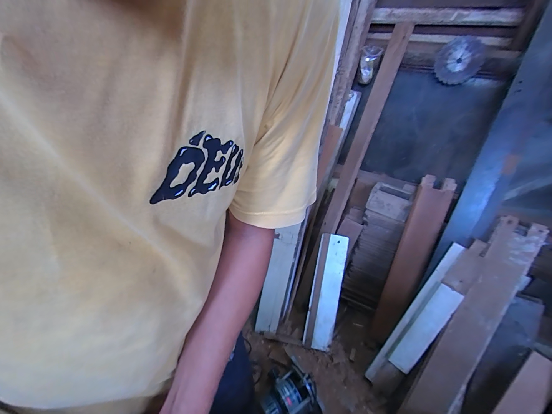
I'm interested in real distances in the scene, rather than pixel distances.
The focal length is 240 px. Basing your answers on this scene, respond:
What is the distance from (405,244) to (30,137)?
126.9 cm

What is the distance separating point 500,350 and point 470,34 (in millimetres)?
1276

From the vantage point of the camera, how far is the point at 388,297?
1265mm

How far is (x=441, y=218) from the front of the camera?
40.49 inches

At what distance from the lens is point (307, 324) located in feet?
4.082

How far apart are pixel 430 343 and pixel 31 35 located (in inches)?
48.42

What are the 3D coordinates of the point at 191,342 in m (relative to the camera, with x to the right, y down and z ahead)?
(-0.114, 0.183, 0.325)

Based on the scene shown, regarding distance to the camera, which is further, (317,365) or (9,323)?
(317,365)

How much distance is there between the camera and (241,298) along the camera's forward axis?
334 millimetres

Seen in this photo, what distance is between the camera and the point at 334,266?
4.140ft

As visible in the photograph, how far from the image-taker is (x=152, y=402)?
13.87 inches

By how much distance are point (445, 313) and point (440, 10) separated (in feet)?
4.274

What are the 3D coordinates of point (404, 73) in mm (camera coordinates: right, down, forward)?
(621, -647, 1164)

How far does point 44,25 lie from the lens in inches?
4.41

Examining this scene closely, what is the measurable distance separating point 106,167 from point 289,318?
1399 millimetres

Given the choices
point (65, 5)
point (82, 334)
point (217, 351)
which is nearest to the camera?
point (65, 5)

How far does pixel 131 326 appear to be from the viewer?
222mm

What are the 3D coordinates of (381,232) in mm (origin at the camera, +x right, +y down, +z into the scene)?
(532, 131, 1216)

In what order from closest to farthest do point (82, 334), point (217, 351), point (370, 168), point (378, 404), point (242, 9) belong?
point (242, 9)
point (82, 334)
point (217, 351)
point (378, 404)
point (370, 168)

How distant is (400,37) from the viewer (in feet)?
3.462

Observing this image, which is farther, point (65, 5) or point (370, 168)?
point (370, 168)

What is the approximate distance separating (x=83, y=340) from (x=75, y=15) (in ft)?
0.743

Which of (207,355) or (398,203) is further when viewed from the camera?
(398,203)
